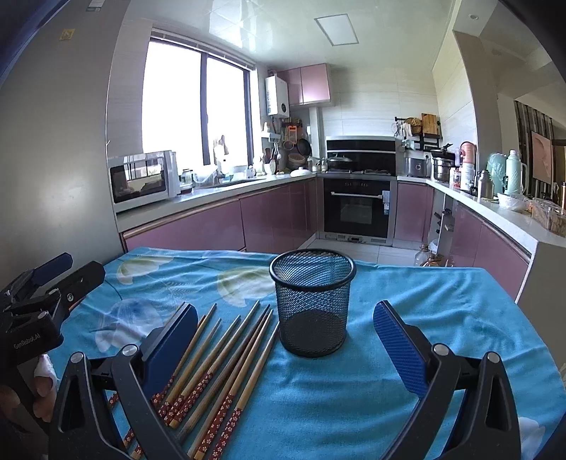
Q1. depth check: the surface at x=405, y=320 vs the surface at x=301, y=180, which is farther
A1. surface at x=301, y=180

Q2. How far is the surface at x=420, y=184 from where the picture was taken? Give it in metres.
A2. 1.88

Q3. Find the real distance, not the image one, between the surface at x=405, y=320 and the surface at x=166, y=119. Give it in metres.
A3. 1.85

Q4. Find the distance between the surface at x=411, y=159 and the camera. Give it in metres.
A4. 1.97

Q5. What depth does the camera see the surface at x=196, y=306 at? Give it in metres.
A5. 0.32

Q6. Of the surface at x=178, y=277 and the surface at x=166, y=119, is the latter farther from the camera?
A6. yes

